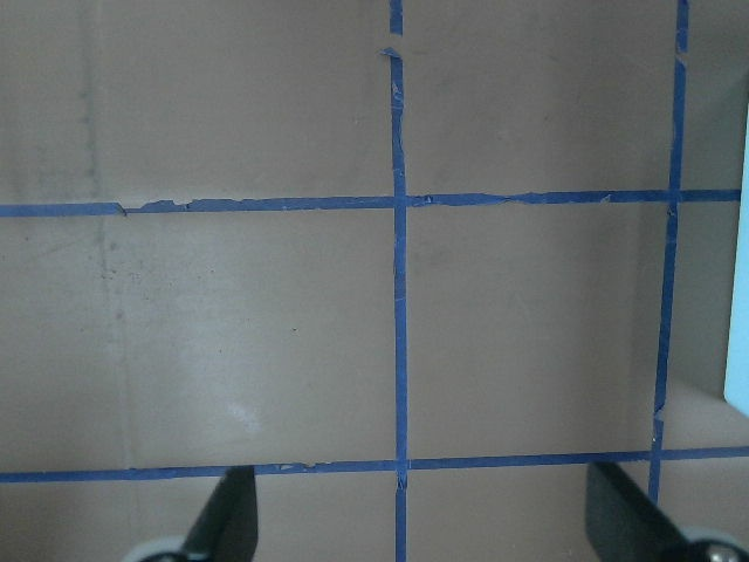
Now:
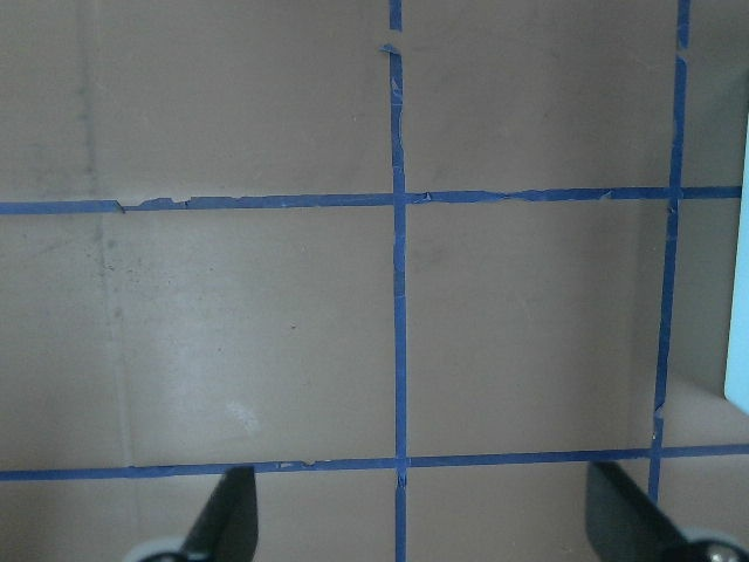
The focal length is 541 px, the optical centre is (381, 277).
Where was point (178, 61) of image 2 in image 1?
[180, 64]
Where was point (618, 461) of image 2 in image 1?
[618, 463]
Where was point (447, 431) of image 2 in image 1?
[448, 433]
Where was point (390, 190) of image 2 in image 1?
[391, 193]
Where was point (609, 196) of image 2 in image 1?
[608, 198]
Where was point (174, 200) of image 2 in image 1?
[176, 203]
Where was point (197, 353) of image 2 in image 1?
[198, 355]
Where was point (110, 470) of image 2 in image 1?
[111, 472]
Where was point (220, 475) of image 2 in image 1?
[220, 477]
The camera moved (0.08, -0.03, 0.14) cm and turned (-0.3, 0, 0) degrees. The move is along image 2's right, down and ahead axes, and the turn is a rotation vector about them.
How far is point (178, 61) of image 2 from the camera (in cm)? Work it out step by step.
Match in image 1: (180, 64)
Lens distortion: small
Without the rotation = (180, 64) rotated by (0.3, 0, 0) degrees = (180, 61)
Parallax in x = 180 - 178 = 2 px, too small to triangulate
Estimated depth ≈ 43.7 cm
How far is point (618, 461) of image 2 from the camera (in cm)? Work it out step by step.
Match in image 1: (618, 463)
Lens distortion: small
Without the rotation = (618, 463) rotated by (0.3, 0, 0) degrees = (618, 460)
Parallax in y = 460 - 461 = -1 px, too small to triangulate
Estimated depth ≈ 50.8 cm
